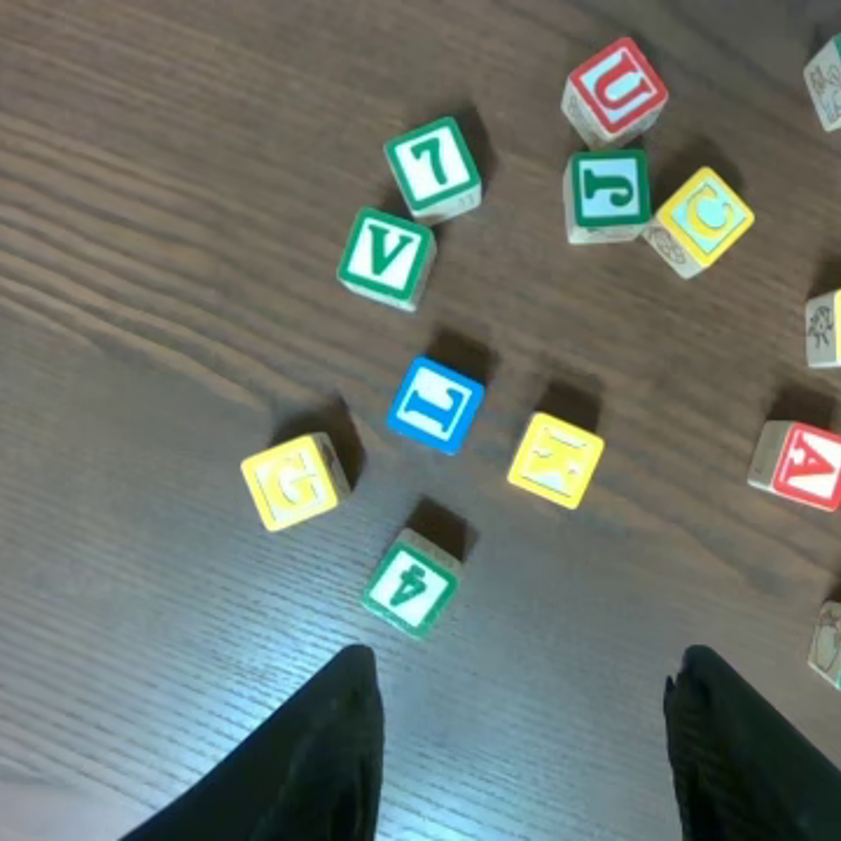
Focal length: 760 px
Would the red-faced cube at (615, 96) have to move leftward in the picture to reach its centre? yes
With scissors working up from the picture's bottom, which of the red-faced cube at (615, 96) or the yellow cube at (552, 468) do they reach first? the yellow cube
Which vertical line of a 3x3 composition grid lies farther from the red-faced cube at (615, 96): left or right? left
